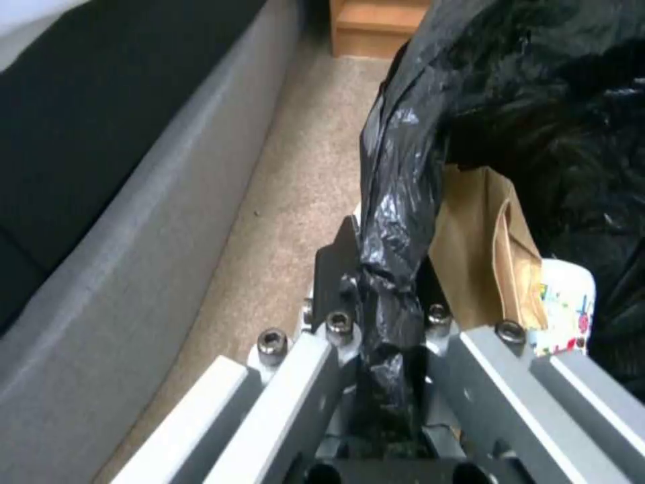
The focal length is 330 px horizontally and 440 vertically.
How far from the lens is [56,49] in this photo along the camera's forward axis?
0.261 metres

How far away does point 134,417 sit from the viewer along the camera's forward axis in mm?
392

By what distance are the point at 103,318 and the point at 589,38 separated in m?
0.394

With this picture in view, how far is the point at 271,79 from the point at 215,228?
0.923 ft

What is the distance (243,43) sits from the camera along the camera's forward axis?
0.520m

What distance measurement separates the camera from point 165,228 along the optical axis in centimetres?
38.2

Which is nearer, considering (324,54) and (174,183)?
(174,183)

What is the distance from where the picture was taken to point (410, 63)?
0.116 metres

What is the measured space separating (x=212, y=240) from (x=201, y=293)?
0.198 feet

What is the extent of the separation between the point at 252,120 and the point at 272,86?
11.1 cm

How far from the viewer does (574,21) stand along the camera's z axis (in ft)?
0.419

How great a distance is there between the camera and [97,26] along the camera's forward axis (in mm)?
288

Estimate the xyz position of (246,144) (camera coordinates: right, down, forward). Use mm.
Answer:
(-130, -131, 569)

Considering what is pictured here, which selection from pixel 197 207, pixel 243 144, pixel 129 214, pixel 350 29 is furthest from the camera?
pixel 350 29

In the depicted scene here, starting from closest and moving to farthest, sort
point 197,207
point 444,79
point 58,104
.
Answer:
1. point 444,79
2. point 58,104
3. point 197,207

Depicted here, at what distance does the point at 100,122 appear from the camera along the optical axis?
317 millimetres

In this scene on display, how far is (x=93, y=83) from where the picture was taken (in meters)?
0.299

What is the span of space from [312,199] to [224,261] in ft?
0.540

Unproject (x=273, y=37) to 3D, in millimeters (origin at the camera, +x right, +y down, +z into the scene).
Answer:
(-92, -299, 628)

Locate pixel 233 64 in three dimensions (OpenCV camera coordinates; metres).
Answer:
(-0.132, -0.204, 0.493)

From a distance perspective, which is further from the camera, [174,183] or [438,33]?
[174,183]

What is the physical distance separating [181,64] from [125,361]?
27.0 centimetres

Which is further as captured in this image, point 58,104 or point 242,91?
point 242,91
